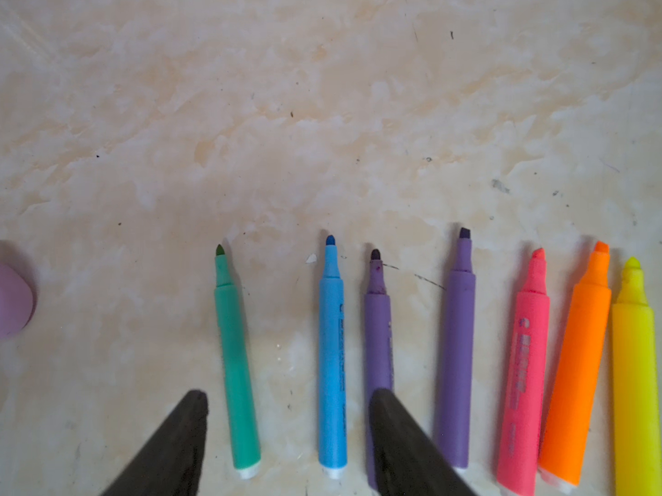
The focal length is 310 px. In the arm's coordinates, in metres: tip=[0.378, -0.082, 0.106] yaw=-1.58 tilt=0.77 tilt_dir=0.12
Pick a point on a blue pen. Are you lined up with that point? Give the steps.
Blue pen: pixel (331, 337)
Where the gripper would land if it went straight down: (305, 371)
Error right in the picture ≈ 0.016 m
Error up in the picture ≈ 0.018 m
Picture right, in the arm's axes = (cos(yaw), sin(yaw)) = (cos(-1.58), sin(-1.58)) = (-0.009, -1.000)
Picture up, in the arm's axes = (-sin(yaw), cos(yaw)) = (1.000, -0.009)
Move = error right × picture right + error up × picture up = 0.016 × (-0.009, -1.000) + 0.018 × (1.000, -0.009) = (0.018, -0.016) m
New position = tip + move = (0.378, -0.082) + (0.018, -0.016) = (0.396, -0.098) m
Length of the move = √(0.018² + (-0.016)²) = 0.024 m
Lined up (within 0.02 m)? 0.024 ≥ 0.02, so no
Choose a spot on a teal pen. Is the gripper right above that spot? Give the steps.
Teal pen: pixel (236, 376)
Where the gripper would land if it went straight down: (305, 371)
Error right in the picture ≈ -0.040 m
Error up in the picture ≈ -0.001 m
Picture right, in the arm's axes = (cos(yaw), sin(yaw)) = (cos(-1.58), sin(-1.58)) = (-0.009, -1.000)
Picture up, in the arm's axes = (-sin(yaw), cos(yaw)) = (1.000, -0.009)
Move = error right × picture right + error up × picture up = -0.040 × (-0.009, -1.000) + (-0.001) × (1.000, -0.009) = (-0.001, 0.040) m
New position = tip + move = (0.378, -0.082) + (-0.001, 0.040) = (0.377, -0.042) m
Length of the move = √((-0.001)² + 0.040²) = 0.040 m
Lined up (within 0.02 m)? 0.040 ≥ 0.02, so no
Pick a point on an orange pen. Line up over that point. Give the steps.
Orange pen: pixel (560, 463)
Where the gripper would land if it went straight down: (305, 371)
Error right in the picture ≈ 0.124 m
Error up in the picture ≈ -0.037 m
Picture right, in the arm's axes = (cos(yaw), sin(yaw)) = (cos(-1.58), sin(-1.58)) = (-0.009, -1.000)
Picture up, in the arm's axes = (-sin(yaw), cos(yaw)) = (1.000, -0.009)
Move = error right × picture right + error up × picture up = 0.124 × (-0.009, -1.000) + (-0.037) × (1.000, -0.009) = (-0.038, -0.124) m
New position = tip + move = (0.378, -0.082) + (-0.038, -0.124) = (0.340, -0.206) m
Length of the move = √((-0.038)² + (-0.124)²) = 0.130 m
Already lined up (within 0.02 m)? 0.130 ≥ 0.02, so no
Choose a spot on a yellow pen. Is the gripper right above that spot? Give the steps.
Yellow pen: pixel (633, 341)
Where the gripper would land if it went straight down: (305, 371)
Error right in the picture ≈ 0.172 m
Error up in the picture ≈ 0.017 m
Picture right, in the arm's axes = (cos(yaw), sin(yaw)) = (cos(-1.58), sin(-1.58)) = (-0.009, -1.000)
Picture up, in the arm's axes = (-sin(yaw), cos(yaw)) = (1.000, -0.009)
Move = error right × picture right + error up × picture up = 0.172 × (-0.009, -1.000) + 0.017 × (1.000, -0.009) = (0.015, -0.172) m
New position = tip + move = (0.378, -0.082) + (0.015, -0.172) = (0.393, -0.254) m
Length of the move = √(0.015² + (-0.172)²) = 0.173 m
Lined up (within 0.02 m)? 0.173 ≥ 0.02, so no
